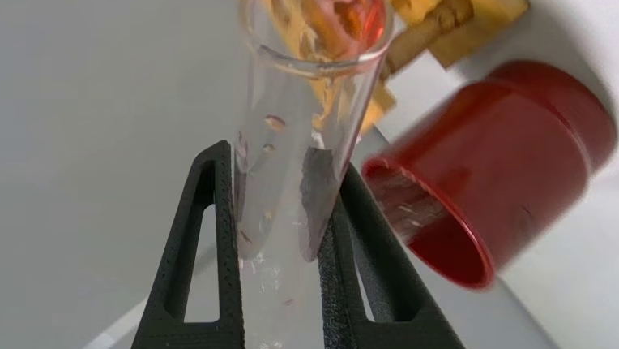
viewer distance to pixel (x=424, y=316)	8 centimeters.
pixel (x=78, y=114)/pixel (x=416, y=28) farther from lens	Pixel (x=78, y=114).
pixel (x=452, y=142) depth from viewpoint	24 centimeters.
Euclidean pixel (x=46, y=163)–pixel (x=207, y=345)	38 centimeters.
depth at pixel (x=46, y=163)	40 centimeters.
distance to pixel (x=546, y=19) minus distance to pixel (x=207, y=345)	17 centimeters.
